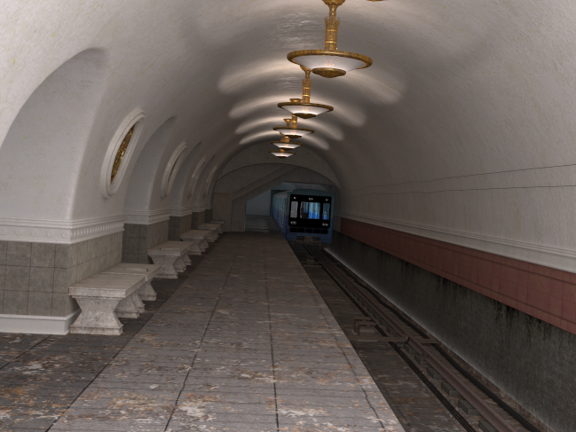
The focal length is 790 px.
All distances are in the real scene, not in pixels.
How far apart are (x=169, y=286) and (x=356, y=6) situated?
6.21 metres

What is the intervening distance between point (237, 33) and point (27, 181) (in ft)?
11.2

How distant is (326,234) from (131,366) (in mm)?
28895

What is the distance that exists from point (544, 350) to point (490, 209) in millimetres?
2806

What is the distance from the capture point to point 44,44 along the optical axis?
582cm

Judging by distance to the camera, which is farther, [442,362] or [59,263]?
[442,362]

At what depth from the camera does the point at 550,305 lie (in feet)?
30.8

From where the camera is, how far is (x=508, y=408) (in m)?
10.2

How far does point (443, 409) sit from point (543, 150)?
3.88m

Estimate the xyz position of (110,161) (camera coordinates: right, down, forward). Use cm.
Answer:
(-216, -66, 975)

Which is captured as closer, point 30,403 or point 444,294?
point 30,403

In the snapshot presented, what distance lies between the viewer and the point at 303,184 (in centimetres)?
5807

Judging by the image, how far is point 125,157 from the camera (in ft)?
35.2

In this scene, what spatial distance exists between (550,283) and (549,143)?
1.75 meters

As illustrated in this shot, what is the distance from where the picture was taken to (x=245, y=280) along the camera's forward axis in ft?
49.5

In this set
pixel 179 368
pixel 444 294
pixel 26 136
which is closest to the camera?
pixel 179 368

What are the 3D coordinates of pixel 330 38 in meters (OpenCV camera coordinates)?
(0.50, -2.07, 9.11)

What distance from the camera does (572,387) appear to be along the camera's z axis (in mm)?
8844

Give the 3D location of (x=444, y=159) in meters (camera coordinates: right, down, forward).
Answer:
(2.82, -1.02, 14.02)

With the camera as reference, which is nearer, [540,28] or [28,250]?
[540,28]

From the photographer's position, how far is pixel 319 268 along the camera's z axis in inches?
1267

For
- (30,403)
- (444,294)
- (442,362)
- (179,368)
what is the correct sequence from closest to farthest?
(30,403)
(179,368)
(442,362)
(444,294)

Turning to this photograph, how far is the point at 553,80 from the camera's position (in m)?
7.93
